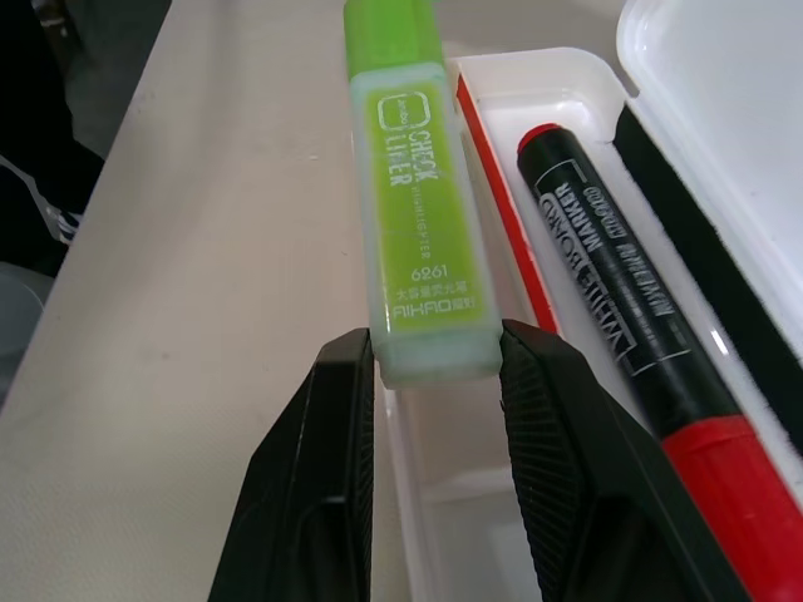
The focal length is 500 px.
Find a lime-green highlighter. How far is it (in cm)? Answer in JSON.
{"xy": [436, 325], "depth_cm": 8.7}
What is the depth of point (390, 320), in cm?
9.0
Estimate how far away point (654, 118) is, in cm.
15.2
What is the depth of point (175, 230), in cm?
14.4
